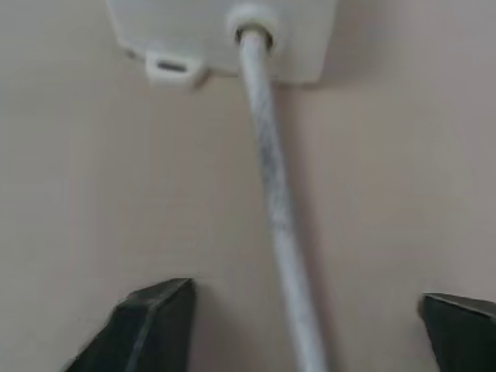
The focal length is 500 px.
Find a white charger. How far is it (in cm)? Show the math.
Pixel: (182, 10)
Endpoints: (113, 21), (333, 21)
Size in pixels = 333 − 113 = 220 px
Actual size ≈ 5.7 cm
Distance from the camera = focal length × actual size / size in pixels = 500 × 5.7 / 220 = 13.0 cm
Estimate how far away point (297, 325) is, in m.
0.11
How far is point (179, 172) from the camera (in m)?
0.13
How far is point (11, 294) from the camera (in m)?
0.11
